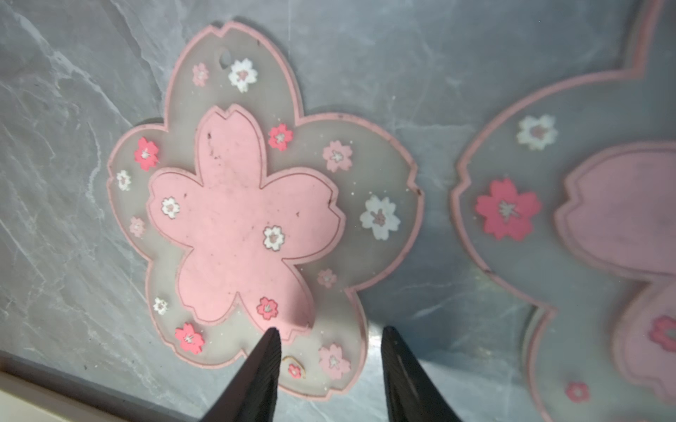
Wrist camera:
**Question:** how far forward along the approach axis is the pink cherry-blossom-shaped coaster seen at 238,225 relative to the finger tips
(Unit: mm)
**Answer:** 31 mm

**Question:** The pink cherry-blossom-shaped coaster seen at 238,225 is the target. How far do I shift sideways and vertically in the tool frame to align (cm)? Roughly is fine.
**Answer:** Left: 4 cm / up: 3 cm

